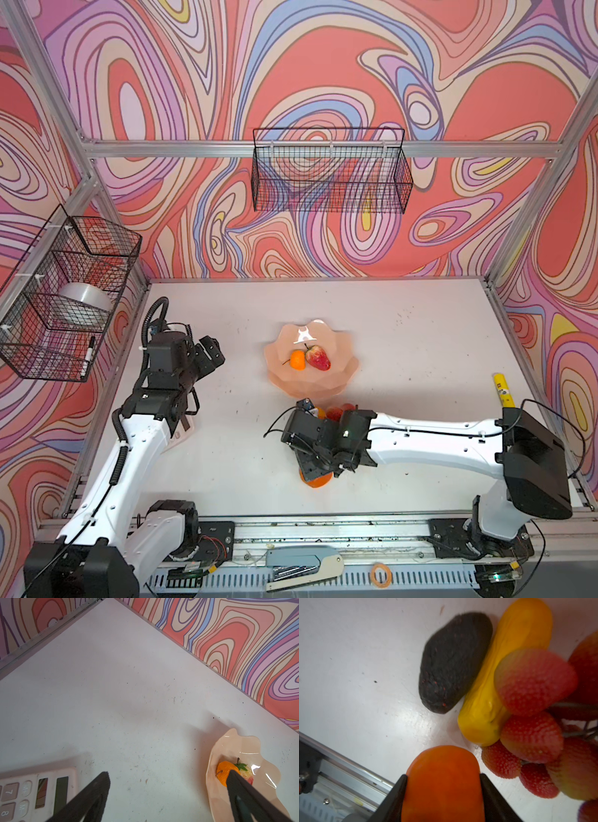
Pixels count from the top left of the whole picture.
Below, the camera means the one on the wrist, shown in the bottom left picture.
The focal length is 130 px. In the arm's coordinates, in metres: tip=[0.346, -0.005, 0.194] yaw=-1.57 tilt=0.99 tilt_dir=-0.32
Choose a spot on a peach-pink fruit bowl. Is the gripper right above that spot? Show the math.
Peach-pink fruit bowl: pixel (218, 800)
Where the gripper would land: (123, 776)
Error right in the image ≈ 0.221 m
Error up in the image ≈ -0.048 m
Image right, in the arm's axes = (cos(yaw), sin(yaw)) = (cos(-1.57), sin(-1.57)) = (0.001, -1.000)
Image up, in the arm's axes = (-sin(yaw), cos(yaw)) = (1.000, 0.001)
Move = error right · image right + error up · image up = 0.221 · (0.001, -1.000) + (-0.048) · (1.000, 0.001) = (-0.048, -0.221) m
Goal = tip + move = (0.346, -0.005) + (-0.048, -0.221) = (0.298, -0.226) m
Distance to move = √((-0.048)² + (-0.221)²) = 0.226 m
Lined up (within 0.02 m)? 0.226 ≥ 0.02, so no
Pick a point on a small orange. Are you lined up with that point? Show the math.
Small orange: pixel (225, 770)
Where the gripper would land: (123, 776)
Error right in the image ≈ 0.220 m
Error up in the image ≈ 0.009 m
Image right, in the arm's axes = (cos(yaw), sin(yaw)) = (cos(-1.57), sin(-1.57)) = (0.001, -1.000)
Image up, in the arm's axes = (-sin(yaw), cos(yaw)) = (1.000, 0.001)
Move = error right · image right + error up · image up = 0.220 · (0.001, -1.000) + 0.009 · (1.000, 0.001) = (0.009, -0.220) m
Goal = tip + move = (0.346, -0.005) + (0.009, -0.220) = (0.355, -0.225) m
Distance to move = √(0.009² + (-0.220)²) = 0.220 m
Lined up (within 0.02 m)? 0.220 ≥ 0.02, so no
